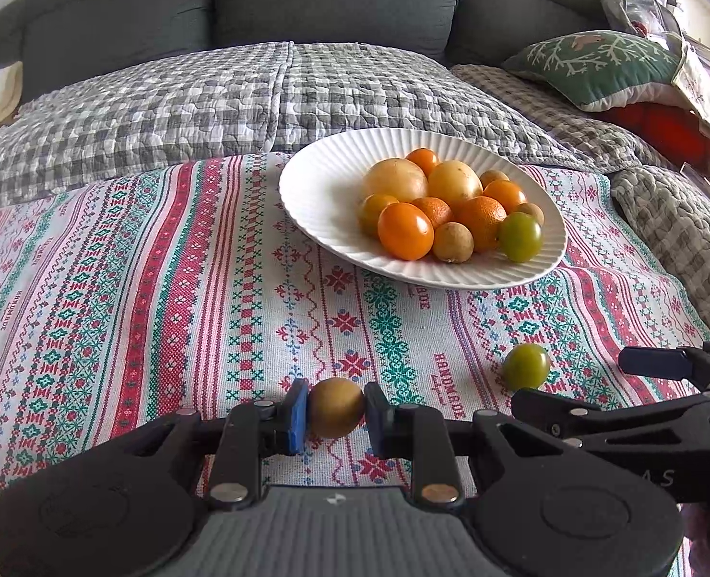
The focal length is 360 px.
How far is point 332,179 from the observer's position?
0.28 m

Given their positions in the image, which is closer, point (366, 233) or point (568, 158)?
point (366, 233)

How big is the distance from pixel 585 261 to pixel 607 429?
220 mm

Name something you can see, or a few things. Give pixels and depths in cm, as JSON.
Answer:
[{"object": "small brown fruit", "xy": [335, 407], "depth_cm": 13.2}, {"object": "white plate", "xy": [327, 204], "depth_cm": 25.2}]

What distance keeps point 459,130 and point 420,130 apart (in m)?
0.07

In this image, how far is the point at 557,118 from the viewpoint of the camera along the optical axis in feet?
1.46

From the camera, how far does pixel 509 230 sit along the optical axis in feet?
0.66

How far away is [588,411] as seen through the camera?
0.11m

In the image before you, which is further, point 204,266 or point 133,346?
point 204,266

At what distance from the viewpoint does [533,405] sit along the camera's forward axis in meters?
0.14

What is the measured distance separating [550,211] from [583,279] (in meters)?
0.06

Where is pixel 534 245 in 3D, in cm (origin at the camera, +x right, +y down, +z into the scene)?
(11.1, -2.7, 20.0)

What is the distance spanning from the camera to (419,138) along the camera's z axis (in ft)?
1.05

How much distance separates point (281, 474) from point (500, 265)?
169 millimetres

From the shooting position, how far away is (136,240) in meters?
0.24

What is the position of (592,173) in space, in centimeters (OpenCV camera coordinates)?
(28.6, -14.0, 34.3)

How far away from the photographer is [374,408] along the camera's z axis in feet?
0.38

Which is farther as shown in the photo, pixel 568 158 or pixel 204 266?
pixel 568 158
